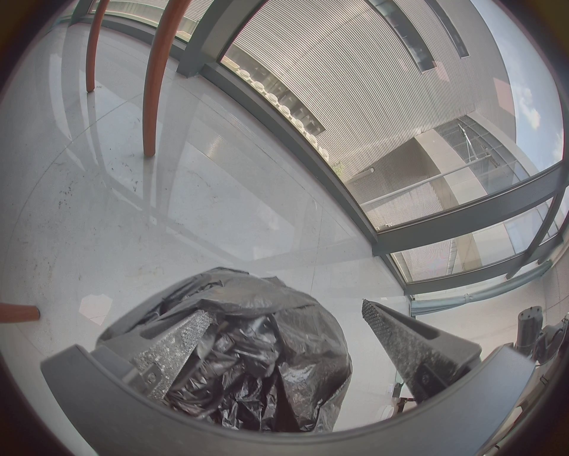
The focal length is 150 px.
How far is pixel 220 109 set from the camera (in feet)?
1.503

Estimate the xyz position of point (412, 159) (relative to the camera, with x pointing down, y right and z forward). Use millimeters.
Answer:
(-326, 608, 565)

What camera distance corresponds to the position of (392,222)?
0.926m

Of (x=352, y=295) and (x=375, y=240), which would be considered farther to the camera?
(x=375, y=240)

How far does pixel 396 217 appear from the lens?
882 millimetres

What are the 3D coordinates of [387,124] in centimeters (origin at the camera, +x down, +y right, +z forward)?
(-43.0, 42.7, 49.0)

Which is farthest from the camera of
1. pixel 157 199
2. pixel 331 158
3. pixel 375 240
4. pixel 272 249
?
pixel 375 240

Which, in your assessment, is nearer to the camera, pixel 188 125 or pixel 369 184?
pixel 188 125

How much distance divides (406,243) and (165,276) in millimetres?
1199

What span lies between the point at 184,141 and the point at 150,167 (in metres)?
0.127

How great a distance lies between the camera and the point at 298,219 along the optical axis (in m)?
0.600

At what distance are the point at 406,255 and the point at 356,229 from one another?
2.369ft

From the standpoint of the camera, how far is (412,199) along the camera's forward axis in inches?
28.97

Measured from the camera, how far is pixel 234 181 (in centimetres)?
43.3

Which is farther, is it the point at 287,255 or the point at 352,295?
the point at 352,295

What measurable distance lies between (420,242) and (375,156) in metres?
0.631

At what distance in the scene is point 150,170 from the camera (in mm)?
267

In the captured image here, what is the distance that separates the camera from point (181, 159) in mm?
328

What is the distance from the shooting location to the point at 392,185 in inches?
28.06

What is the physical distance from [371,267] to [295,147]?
888mm

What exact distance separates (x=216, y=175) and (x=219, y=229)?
0.157 metres

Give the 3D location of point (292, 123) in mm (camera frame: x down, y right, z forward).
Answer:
(-447, 36, 579)

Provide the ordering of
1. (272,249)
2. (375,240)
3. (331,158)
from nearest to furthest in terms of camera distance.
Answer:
(272,249) → (331,158) → (375,240)
